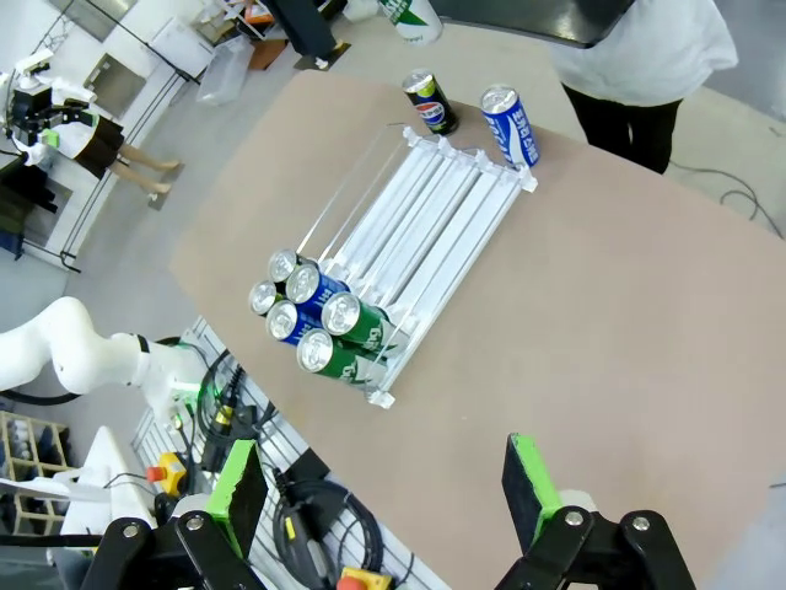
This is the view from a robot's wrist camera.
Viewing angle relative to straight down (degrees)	35
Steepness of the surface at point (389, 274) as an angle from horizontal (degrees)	1
